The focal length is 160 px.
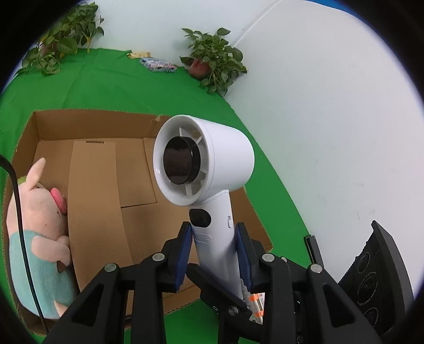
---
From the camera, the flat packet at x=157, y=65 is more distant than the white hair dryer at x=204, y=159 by 61 centimeters.
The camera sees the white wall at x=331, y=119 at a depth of 55 centimeters.
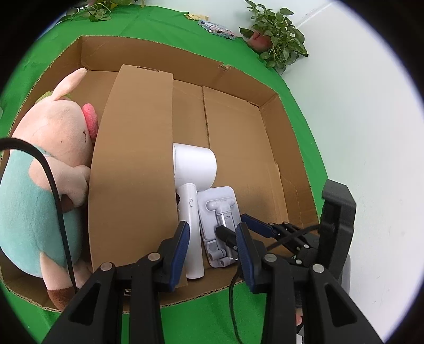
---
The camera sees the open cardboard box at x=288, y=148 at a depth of 35 centimeters.
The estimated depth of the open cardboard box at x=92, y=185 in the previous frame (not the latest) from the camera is 19 centimeters.
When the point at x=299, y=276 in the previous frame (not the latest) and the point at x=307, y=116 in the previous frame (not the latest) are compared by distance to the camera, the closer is the point at x=299, y=276 in the previous frame (not the latest).
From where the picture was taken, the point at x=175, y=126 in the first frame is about 10 centimeters away.
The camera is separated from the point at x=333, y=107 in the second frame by 58 centimeters.
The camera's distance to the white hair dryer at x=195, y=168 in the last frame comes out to 20 centimeters.
